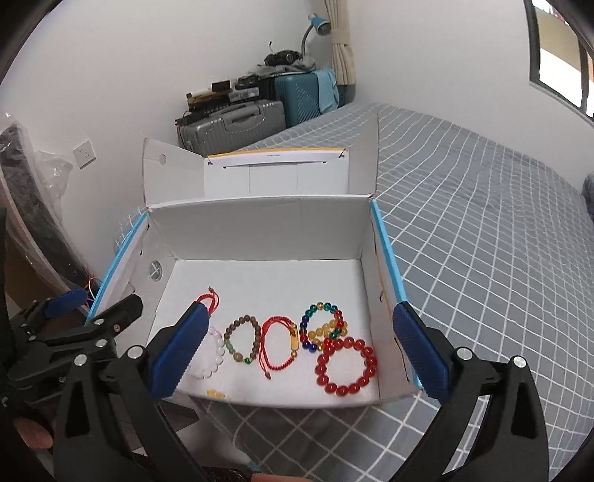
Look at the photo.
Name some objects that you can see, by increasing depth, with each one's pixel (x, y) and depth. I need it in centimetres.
- red bead bracelet: [366, 352]; 24.4 cm
- red string bracelet: [264, 364]; 24.7 cm
- multicolored bead bracelet: [238, 357]; 24.8 cm
- multicolored bead bracelet: [312, 341]; 26.2 cm
- red string bracelet: [214, 297]; 31.3 cm
- white cardboard box: [283, 232]; 32.2 cm
- gray suitcase: [232, 128]; 78.5 cm
- teal suitcase: [298, 93]; 90.4 cm

